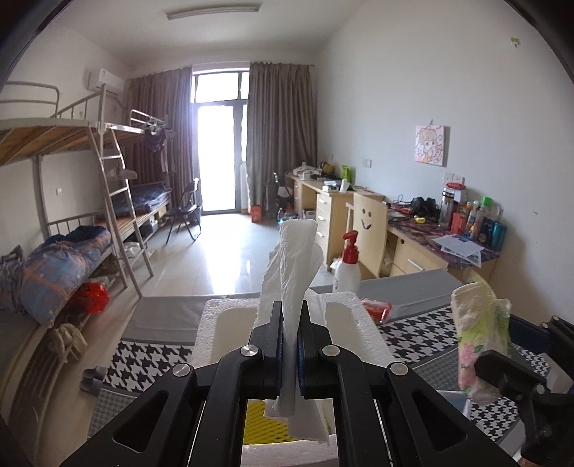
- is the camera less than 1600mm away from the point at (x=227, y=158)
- No.
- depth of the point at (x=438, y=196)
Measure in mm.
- 1260mm.
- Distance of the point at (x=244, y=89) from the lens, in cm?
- 300.2cm.
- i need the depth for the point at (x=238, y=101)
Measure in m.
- 3.072m.
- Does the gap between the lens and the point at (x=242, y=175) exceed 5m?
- No.
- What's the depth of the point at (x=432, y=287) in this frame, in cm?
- 53.2cm.
